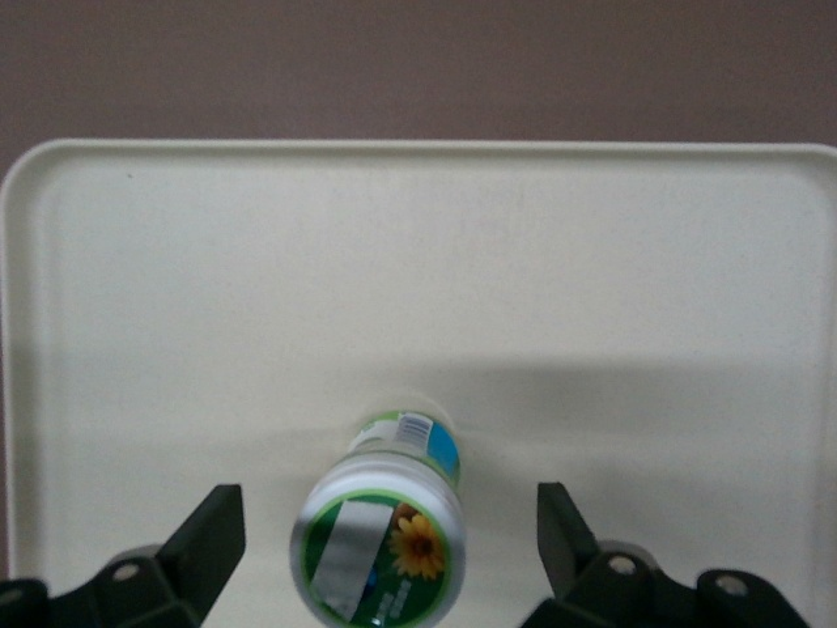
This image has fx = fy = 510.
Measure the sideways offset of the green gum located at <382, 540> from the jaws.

left: 0.3 centimeters

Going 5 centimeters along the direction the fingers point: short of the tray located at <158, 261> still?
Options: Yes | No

Yes

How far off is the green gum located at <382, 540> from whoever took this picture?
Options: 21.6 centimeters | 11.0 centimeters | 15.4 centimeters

15.4 centimeters

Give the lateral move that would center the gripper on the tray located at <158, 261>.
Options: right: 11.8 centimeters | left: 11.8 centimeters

left: 11.8 centimeters

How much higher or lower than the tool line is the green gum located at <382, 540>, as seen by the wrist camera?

down: 1.6 centimeters

